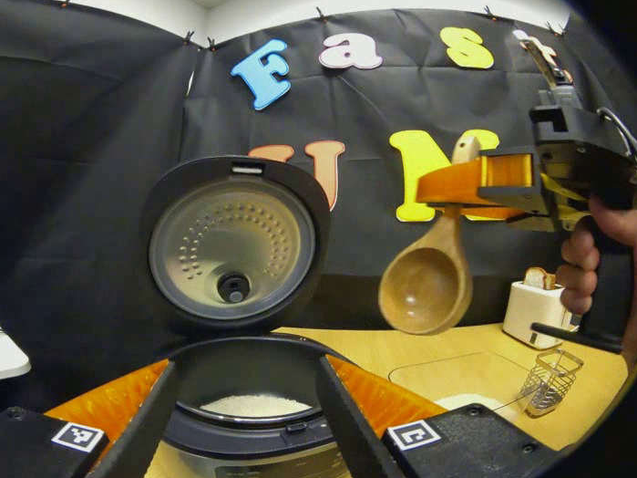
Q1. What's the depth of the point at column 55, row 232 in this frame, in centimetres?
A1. 58.0 cm

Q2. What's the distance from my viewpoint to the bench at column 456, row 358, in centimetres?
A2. 57.1 cm

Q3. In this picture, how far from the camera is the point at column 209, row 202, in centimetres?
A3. 27.1 cm

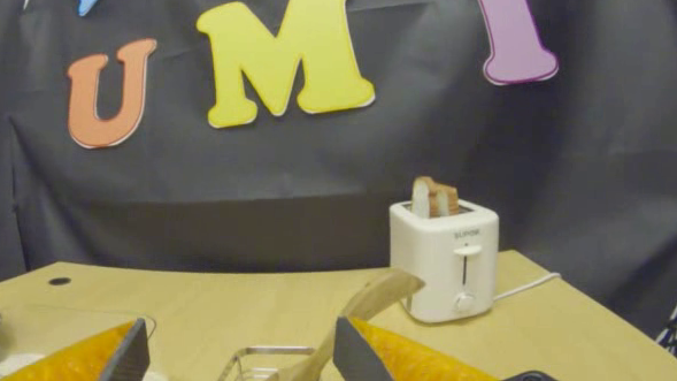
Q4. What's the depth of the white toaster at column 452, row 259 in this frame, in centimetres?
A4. 47.9 cm

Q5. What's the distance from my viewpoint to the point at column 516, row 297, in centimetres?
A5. 53.9 cm

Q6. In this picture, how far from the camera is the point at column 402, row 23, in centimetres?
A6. 64.8 cm

